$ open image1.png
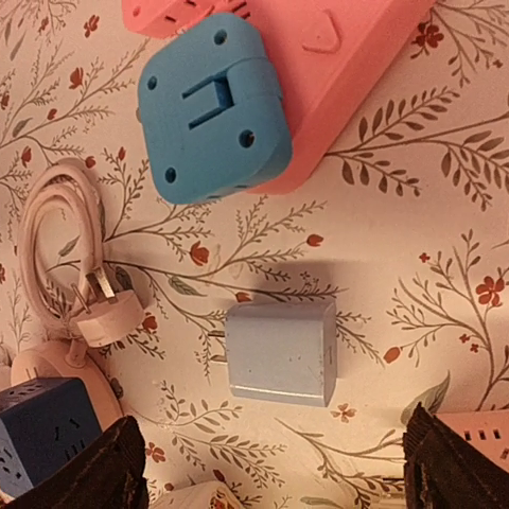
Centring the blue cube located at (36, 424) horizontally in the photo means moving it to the right.
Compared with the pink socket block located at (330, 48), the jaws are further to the left in the image.
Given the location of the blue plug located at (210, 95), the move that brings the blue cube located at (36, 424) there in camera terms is 97 mm right, 140 mm up and 27 mm back.
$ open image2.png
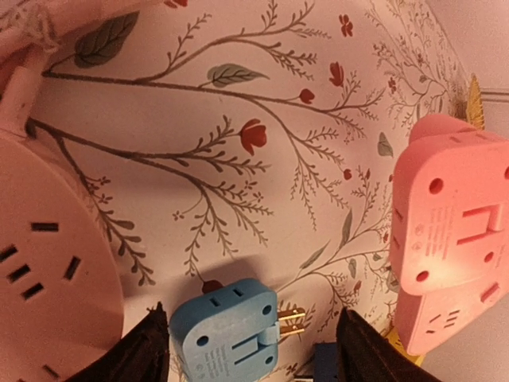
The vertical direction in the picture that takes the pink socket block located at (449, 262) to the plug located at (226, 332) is down.
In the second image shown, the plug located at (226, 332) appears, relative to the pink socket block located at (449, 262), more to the left.
